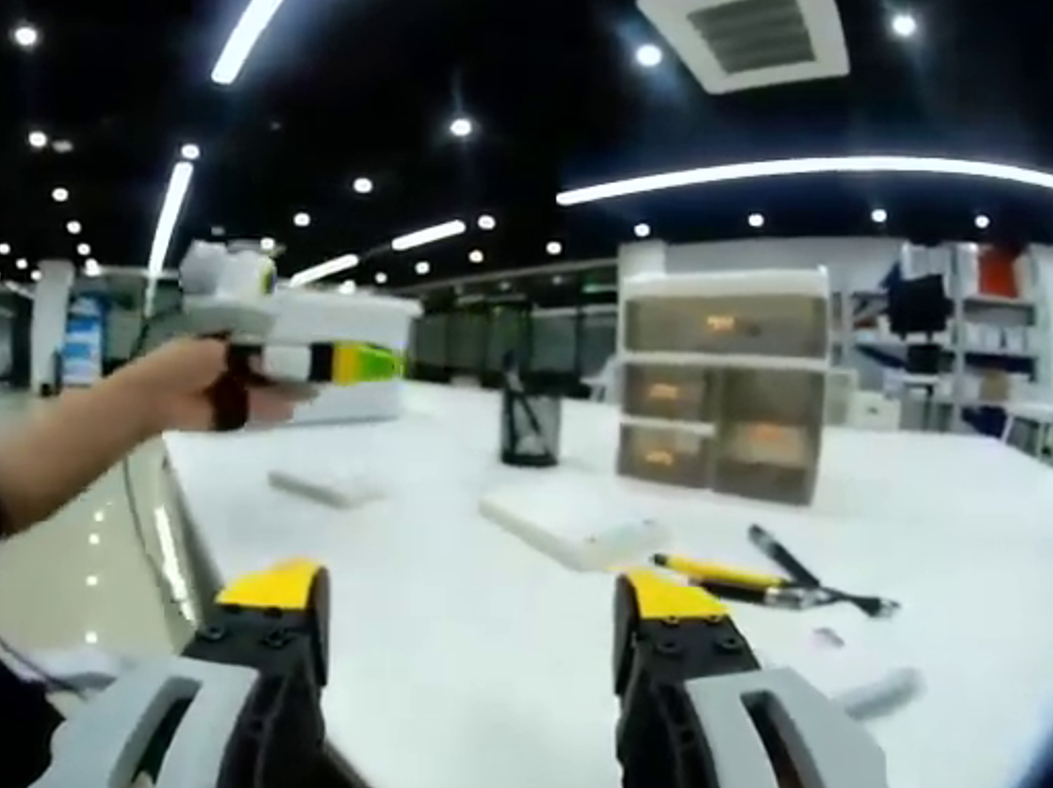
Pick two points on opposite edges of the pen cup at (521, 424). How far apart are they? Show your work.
True span ~ 7.2 cm
Opposite edges: (501, 424), (559, 424)
Span in the image = 559 - 501 = 58 px
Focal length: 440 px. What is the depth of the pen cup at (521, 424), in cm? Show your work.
Depth = focal length * true span / span in the image = 440 * 7.2 / 58 = 54.6 cm
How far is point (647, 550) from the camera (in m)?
0.280
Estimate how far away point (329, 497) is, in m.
0.364
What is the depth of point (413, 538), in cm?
30.9
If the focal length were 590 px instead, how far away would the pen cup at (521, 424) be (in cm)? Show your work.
Depth = focal length * true span / span in the image = 590 * 7.2 / 58 = 73.2 cm
